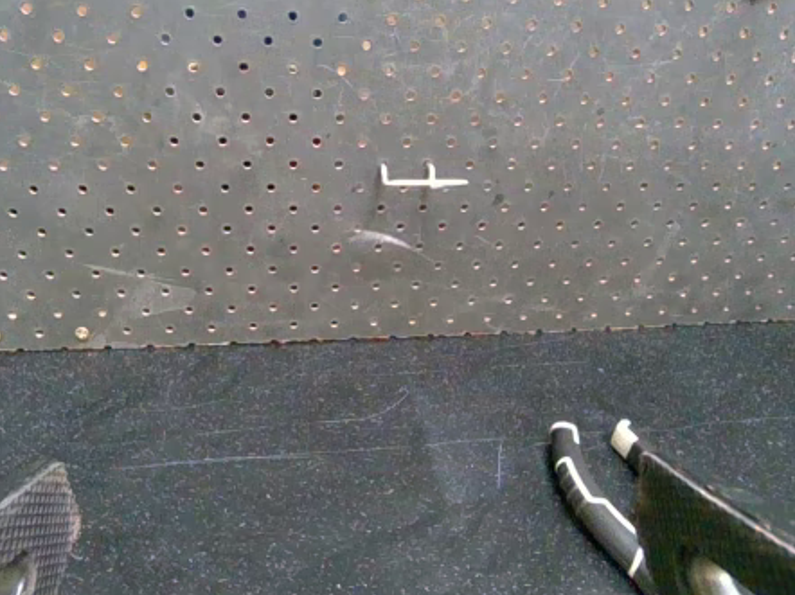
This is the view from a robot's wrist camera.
In gripper-forward terms, how far away is the pegboard at (x=87, y=144) from the tips?
1: 0.23 m 2: 0.38 m
1
sideways offset the pegboard at (x=87, y=144) vs gripper
1: 0.15 m to the right 2: 0.15 m to the left
2
